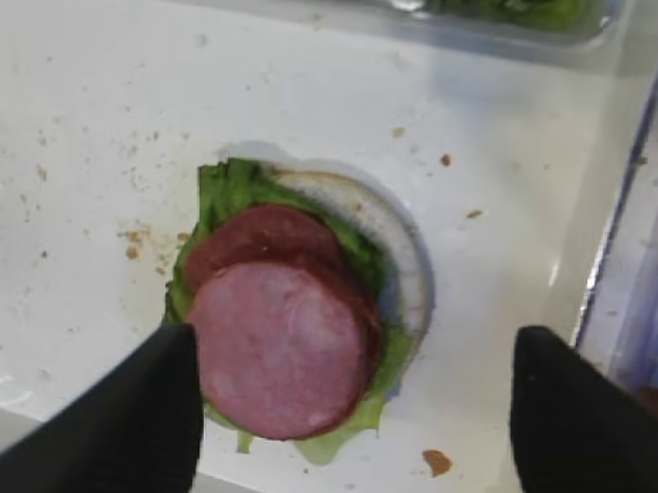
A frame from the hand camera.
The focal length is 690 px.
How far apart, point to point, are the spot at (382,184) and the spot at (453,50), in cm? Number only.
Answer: 5.3
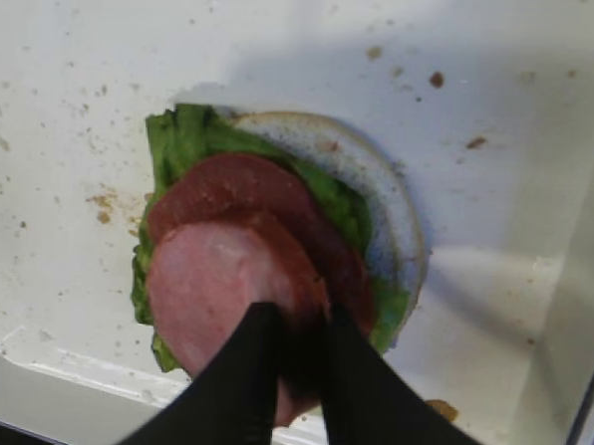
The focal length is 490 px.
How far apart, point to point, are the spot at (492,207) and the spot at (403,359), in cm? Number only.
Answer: 6.5
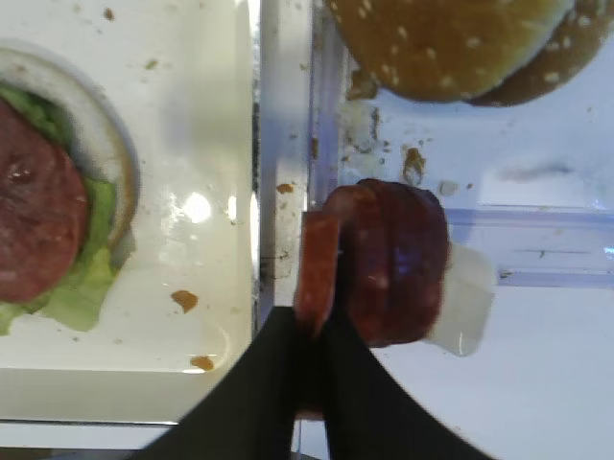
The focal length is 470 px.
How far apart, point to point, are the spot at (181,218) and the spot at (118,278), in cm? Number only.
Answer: 4.0
